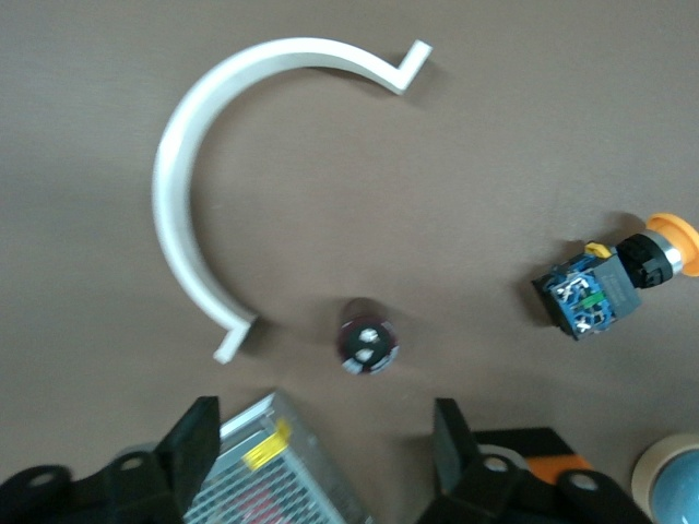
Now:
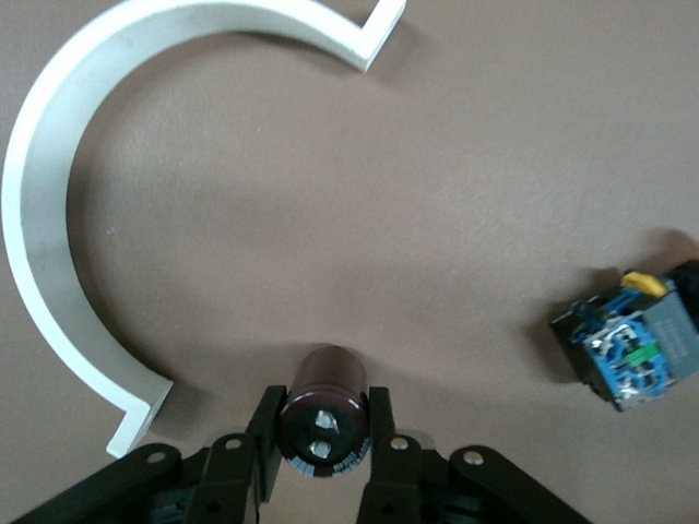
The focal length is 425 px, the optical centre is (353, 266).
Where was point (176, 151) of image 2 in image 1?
[265, 151]
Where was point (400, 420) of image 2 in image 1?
[419, 349]
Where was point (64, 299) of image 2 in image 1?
[189, 253]
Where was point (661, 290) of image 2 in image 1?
[607, 254]
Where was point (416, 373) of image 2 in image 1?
[431, 315]
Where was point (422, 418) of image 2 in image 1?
[435, 348]
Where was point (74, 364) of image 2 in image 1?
[199, 295]
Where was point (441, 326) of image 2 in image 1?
[451, 281]
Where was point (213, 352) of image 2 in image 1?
[286, 294]
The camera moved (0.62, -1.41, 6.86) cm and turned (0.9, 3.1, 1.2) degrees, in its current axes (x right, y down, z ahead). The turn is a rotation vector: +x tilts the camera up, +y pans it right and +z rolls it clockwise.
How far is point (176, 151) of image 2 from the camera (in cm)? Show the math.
Same point in image 1: (265, 151)
Lens distortion: small
Corrected for the turn = (265, 151) rotated by (-0.9, -3.1, -1.2) degrees = (239, 159)
Shift in x = 239 - 176 = 63 px
Pixels from centre = 239 - 353 = -114 px
Depth = (focal length · move right - pixels from centre · move ahead) / shift = (425 · 0.62 - (-114) · 6.86) / 63 = (263.5 - (-782.04)) / 63 = 1045.54 / 63 = 16.6 cm
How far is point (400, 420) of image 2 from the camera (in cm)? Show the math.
Same point in image 1: (419, 349)
Lens distortion: small
Corrected for the turn = (419, 349) rotated by (-0.9, -3.1, -1.2) degrees = (398, 354)
Shift in y = 354 - 420 = -66 px
Pixels from centre = 354 - 266 = 88 px
Depth = (focal length · move down - pixels from centre · move ahead) / shift = (425 · (-1.41) - 88 · 6.86) / (-66) = (-599.25 - 603.68) / (-66) = -1202.93 / (-66) = 18.2 cm
